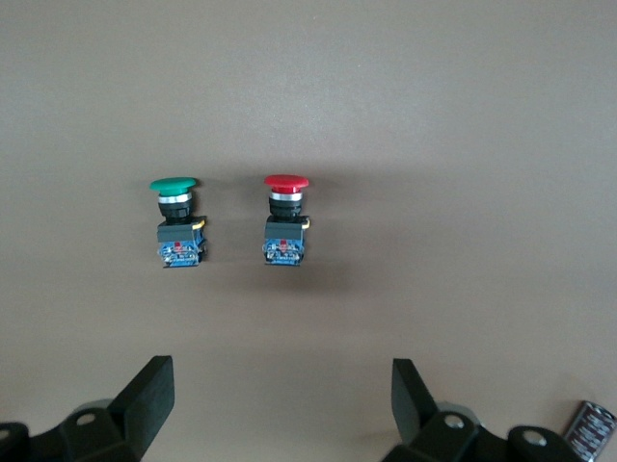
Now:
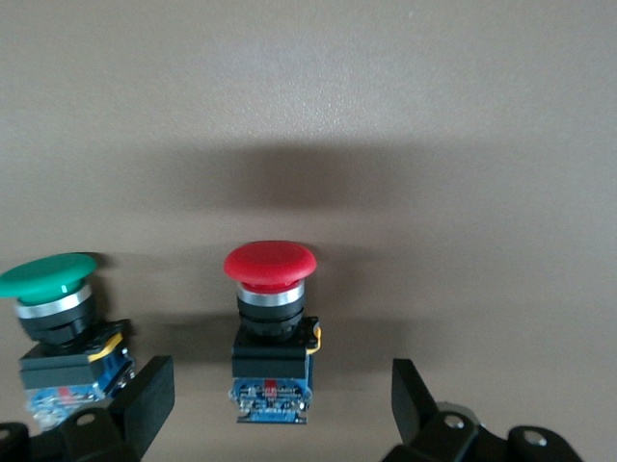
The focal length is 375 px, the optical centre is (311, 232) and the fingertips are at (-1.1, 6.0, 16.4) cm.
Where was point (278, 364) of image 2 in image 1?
[288, 231]
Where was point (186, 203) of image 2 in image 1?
[243, 152]
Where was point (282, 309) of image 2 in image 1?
[291, 202]
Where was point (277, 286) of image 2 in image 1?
[289, 189]
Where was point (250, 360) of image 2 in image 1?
[273, 229]
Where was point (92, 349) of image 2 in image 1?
[194, 222]
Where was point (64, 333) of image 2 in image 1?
[181, 212]
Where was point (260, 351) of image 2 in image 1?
[279, 224]
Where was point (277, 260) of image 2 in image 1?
[289, 179]
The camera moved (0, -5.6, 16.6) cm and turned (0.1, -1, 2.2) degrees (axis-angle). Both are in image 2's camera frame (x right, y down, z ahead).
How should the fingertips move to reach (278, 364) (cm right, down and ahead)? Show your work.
In image 1: (288, 231)
Lens distortion: small
Without the rotation = (288, 231) rotated by (-0.1, 1, -2.2) degrees = (295, 232)
Shift in y = 232 − 364 = -132 px
Pixels from centre = 232 − 232 = 0 px
Depth = (focal length × move down − pixels from centre × move ahead) / shift = (375 × (-5.6) − 0 × 16.6) / (-132) = (-2100 − 0) / (-132) = -2100 / (-132) = 15.9 cm
Right of the camera = (x − centre x) × depth / focal length = (278 − 311) × 15.9 / 375 = -1.4 cm
Down from the camera = (y − centre y) × depth / focal length = (364 − 232) × 15.9 / 375 = 5.6 cm
Offset = (right, down, depth) − fingertips = (-1.4, 5.6, 15.9) − (-1.1, 6.0, 16.4) = (-0.3, -0.4, -0.5) cm
Is that point where the fingertips would close? yes
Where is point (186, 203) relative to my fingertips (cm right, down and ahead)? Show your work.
In image 1: (243, 152)
Lens distortion: small
Without the rotation = (243, 152) rotated by (-0.1, 1, -2.2) degrees = (247, 155)
Shift in x = 247 − 186 = 61 px
Pixels from centre = 247 − 311 = -64 px
Depth = (focal length × move right − pixels from centre × move ahead) / shift = (375 × 0 − (-64) × 16.6) / 61 = (0 − (-1062.4)) / 61 = 1062.4 / 61 = 17.4 cm
Right of the camera = (x − centre x) × depth / focal length = (186 − 311) × 17.4 / 375 = -5.8 cm
Down from the camera = (y − centre y) × depth / focal length = (203 − 232) × 17.4 / 375 = -1.3 cm
Offset = (right, down, depth) − fingertips = (-5.8, -1.3, 17.4) − (-1.1, 6.0, 16.4) = (-4.7, -7.3, 1.0) cm
Is that point where the fingertips would close? no
